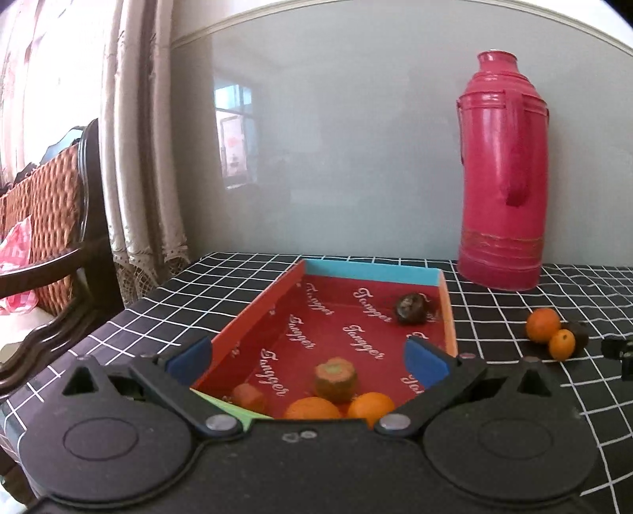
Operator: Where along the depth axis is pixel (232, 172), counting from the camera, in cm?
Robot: It's roughly 59.5 centimeters from the lens.
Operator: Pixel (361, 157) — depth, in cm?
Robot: Around 51.2 centimeters.
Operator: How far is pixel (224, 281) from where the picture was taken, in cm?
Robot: Approximately 46.4 centimeters.
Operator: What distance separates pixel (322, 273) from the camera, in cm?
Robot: About 35.9 centimeters.
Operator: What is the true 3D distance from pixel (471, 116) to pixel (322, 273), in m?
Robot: Straight line: 0.312 meters.
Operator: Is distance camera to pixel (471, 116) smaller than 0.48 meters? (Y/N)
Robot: Y
